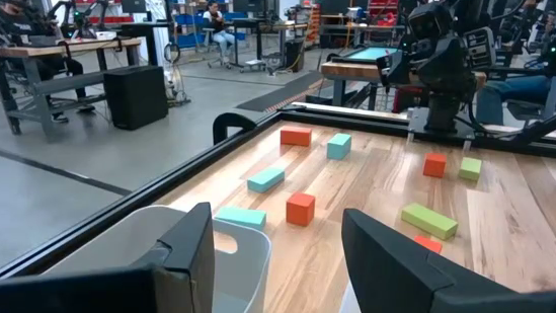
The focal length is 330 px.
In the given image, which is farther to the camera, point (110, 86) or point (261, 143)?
point (110, 86)

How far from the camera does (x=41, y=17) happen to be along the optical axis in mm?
3015

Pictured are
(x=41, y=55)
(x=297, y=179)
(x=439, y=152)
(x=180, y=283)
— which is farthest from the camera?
(x=41, y=55)

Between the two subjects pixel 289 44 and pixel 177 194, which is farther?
pixel 289 44

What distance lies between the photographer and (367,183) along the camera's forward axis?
0.526 m

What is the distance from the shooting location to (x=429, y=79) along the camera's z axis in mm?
567

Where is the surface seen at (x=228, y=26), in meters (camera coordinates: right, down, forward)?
(-0.751, -1.946, 4.973)

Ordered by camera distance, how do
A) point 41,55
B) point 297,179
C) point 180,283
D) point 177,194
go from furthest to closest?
point 41,55, point 297,179, point 177,194, point 180,283

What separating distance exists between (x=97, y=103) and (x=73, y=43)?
1048mm

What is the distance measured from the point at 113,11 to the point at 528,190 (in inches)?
165.91

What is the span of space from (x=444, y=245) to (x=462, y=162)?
0.792 feet

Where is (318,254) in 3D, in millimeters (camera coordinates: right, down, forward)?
(46, 111, 369)

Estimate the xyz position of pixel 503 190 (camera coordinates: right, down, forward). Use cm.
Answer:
(34.7, 5.3, 50.6)

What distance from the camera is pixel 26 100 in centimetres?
339.6

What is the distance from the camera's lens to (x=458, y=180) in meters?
0.538

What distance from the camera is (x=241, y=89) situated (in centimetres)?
469.9

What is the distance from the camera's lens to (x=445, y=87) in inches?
25.49

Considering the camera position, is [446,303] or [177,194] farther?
[177,194]

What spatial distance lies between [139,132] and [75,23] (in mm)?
1234

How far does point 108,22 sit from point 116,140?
1.528m

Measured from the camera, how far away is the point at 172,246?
6.8 centimetres

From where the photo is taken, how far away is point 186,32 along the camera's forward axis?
16.267 feet

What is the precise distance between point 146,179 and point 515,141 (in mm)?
2175
